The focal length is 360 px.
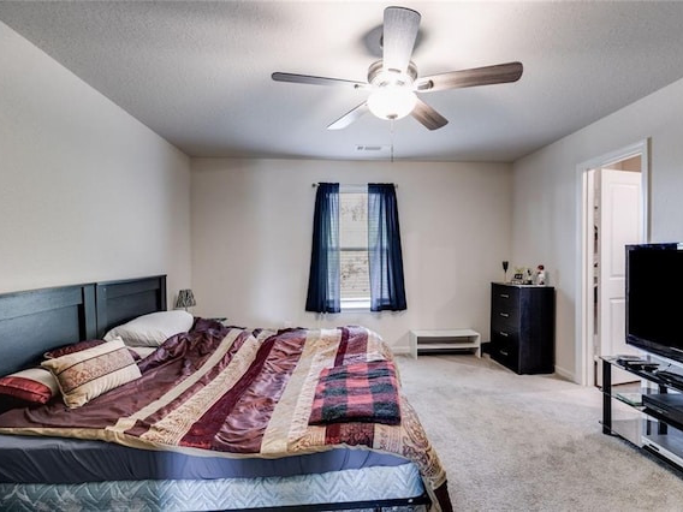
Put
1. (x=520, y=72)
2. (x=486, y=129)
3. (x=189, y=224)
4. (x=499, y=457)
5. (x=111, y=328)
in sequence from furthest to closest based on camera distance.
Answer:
(x=189, y=224)
(x=486, y=129)
(x=111, y=328)
(x=499, y=457)
(x=520, y=72)

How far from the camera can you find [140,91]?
278cm

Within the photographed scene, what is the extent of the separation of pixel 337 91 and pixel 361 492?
2.58 m

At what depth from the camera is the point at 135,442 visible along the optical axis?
5.14ft

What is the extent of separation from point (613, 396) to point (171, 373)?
10.2 ft

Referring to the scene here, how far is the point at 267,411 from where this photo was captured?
73.7 inches

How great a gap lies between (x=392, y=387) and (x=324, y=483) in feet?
2.04

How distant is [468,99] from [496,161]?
7.69 ft

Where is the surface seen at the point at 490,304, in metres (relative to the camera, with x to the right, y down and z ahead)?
(2.06, 0.68, 4.98)

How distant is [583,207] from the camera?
3593mm

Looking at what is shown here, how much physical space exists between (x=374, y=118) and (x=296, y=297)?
2495 mm

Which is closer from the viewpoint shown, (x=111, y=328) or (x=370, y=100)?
(x=370, y=100)

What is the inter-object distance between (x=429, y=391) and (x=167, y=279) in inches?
118

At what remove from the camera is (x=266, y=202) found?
4771 millimetres

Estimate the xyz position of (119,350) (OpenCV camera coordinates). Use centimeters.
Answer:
(-137, 58, 227)

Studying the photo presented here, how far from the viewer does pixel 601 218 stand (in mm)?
3581

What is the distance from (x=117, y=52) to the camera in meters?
2.25

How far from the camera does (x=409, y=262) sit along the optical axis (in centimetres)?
491

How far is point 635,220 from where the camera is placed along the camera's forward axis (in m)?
3.64

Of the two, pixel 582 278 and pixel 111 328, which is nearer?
pixel 111 328

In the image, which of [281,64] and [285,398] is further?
[281,64]

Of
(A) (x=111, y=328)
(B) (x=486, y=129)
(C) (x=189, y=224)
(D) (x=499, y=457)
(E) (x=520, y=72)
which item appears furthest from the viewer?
(C) (x=189, y=224)

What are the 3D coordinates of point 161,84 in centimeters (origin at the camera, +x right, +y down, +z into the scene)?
(-131, -125, 266)
